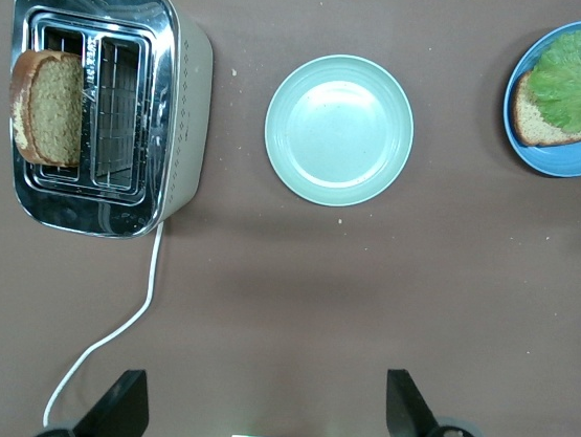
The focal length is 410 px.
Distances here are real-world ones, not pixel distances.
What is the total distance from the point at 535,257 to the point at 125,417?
640mm

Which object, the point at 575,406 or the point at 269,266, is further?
the point at 575,406

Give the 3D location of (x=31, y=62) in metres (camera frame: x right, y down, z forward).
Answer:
(-0.218, -0.132, 0.344)

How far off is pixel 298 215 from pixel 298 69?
0.658 feet

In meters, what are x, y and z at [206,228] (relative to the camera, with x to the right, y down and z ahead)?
(-0.124, 0.016, 0.603)

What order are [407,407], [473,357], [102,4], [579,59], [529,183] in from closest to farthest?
[407,407]
[102,4]
[579,59]
[529,183]
[473,357]

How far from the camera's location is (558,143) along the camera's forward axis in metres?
0.55

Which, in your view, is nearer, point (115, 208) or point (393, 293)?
point (115, 208)

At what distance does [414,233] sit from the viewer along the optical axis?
1.972 feet

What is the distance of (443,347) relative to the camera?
0.64 m

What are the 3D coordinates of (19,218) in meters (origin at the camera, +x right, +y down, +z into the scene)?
(-0.403, 0.000, 0.601)

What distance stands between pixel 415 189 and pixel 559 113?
0.681 feet

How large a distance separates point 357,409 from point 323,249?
287 mm

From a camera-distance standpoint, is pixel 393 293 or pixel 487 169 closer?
pixel 487 169

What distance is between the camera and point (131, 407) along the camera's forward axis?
135 millimetres

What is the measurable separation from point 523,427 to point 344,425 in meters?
0.31

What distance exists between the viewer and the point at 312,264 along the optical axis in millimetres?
614

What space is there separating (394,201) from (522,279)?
0.786 ft

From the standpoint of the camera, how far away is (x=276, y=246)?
23.94 inches

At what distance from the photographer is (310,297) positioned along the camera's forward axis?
0.63 metres

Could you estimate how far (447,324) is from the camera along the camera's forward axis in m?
0.63

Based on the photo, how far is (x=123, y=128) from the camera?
421mm

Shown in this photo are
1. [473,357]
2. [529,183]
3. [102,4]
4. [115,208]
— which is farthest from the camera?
[473,357]
